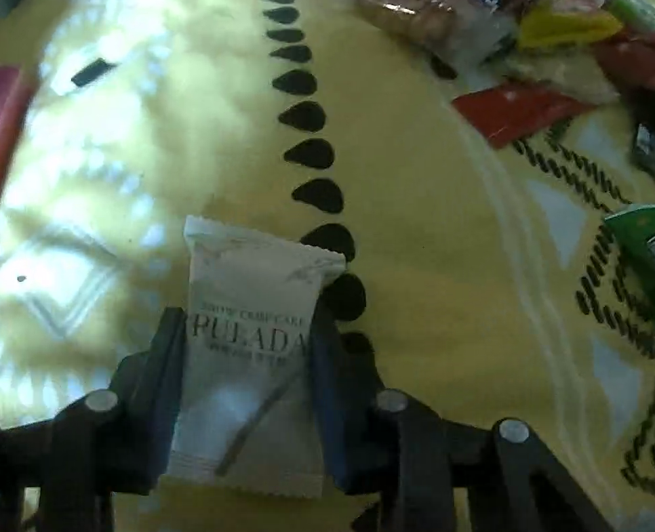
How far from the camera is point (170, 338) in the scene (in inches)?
3.62

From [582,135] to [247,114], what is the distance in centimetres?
16.9

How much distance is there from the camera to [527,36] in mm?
172

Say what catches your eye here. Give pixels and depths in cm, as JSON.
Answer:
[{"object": "yellow patterned bedspread", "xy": [180, 118], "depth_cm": 14.1}]

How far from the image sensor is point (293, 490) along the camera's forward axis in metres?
0.098

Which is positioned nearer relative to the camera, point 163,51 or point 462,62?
point 163,51

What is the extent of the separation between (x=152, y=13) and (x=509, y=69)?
0.184 metres

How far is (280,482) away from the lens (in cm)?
9.8

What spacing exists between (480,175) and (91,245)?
5.71 inches

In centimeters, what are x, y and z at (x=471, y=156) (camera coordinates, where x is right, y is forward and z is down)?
(6.0, 15.9, -4.3)

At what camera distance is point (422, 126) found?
161 millimetres

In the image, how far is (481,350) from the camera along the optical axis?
127 mm

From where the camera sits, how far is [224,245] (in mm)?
110

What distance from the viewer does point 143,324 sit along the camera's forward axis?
11.2 cm

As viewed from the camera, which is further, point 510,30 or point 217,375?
point 510,30

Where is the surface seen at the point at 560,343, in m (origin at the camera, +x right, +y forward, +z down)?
(0.085, 0.131, 0.029)

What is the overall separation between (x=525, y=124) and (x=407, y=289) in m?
0.107
